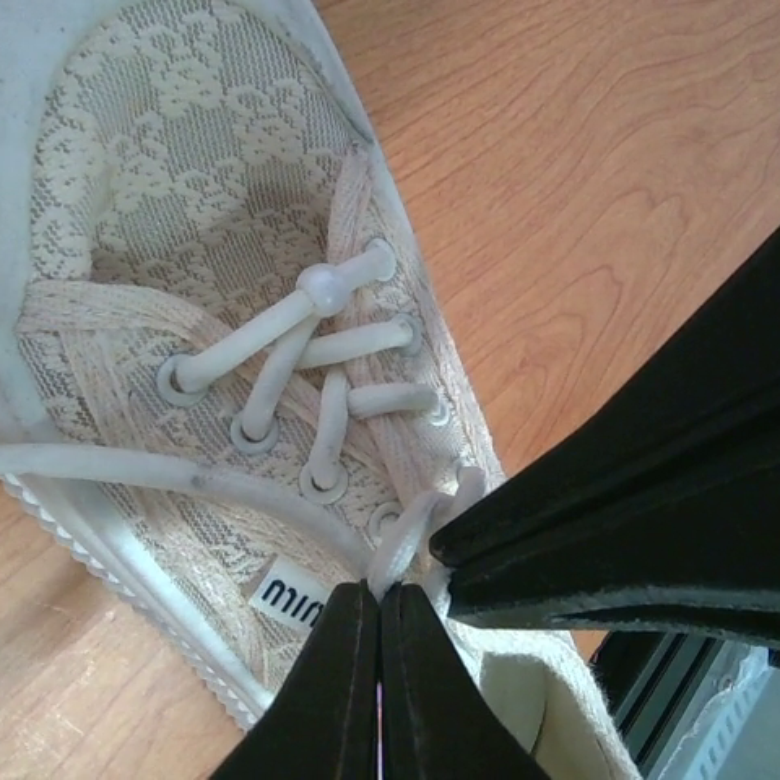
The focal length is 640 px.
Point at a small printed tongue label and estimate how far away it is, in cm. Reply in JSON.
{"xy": [290, 593], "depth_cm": 11.8}
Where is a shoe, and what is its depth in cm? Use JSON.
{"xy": [148, 272], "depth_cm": 12.0}
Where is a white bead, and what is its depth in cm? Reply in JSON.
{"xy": [322, 283], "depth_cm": 11.2}
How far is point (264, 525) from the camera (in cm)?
11.5
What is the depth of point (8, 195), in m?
0.090
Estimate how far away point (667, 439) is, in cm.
7.5
